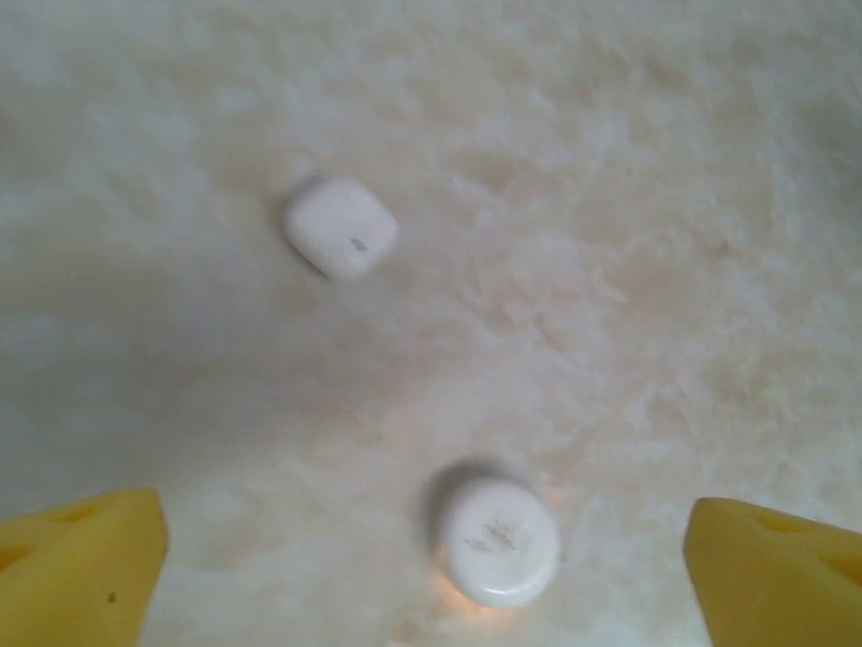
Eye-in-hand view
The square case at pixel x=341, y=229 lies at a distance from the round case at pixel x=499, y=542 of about 14.9 cm.
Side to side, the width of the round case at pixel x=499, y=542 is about 5.0 cm.
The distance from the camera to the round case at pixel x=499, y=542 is 21.5 cm.
